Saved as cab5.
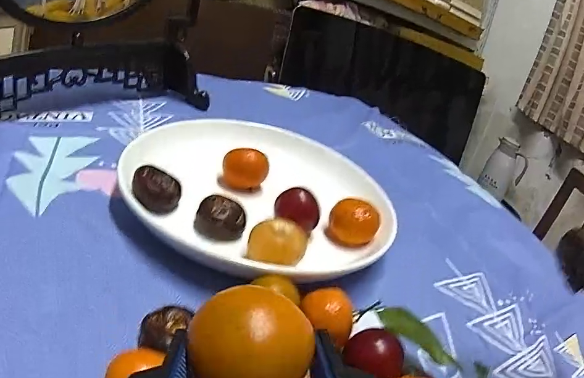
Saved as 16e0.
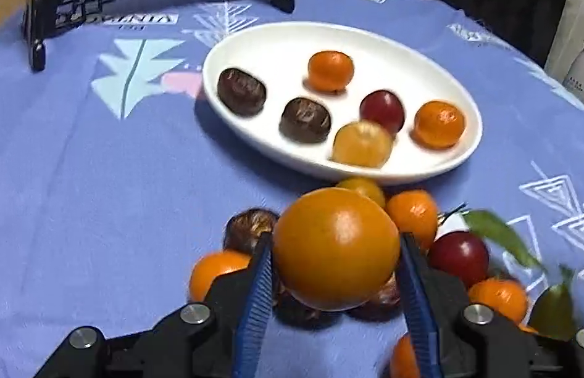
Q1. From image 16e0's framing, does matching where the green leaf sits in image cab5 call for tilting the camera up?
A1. Yes

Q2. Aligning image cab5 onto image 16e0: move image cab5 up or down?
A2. Up

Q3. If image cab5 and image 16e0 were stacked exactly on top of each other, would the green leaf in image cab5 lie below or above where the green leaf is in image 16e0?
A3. Below

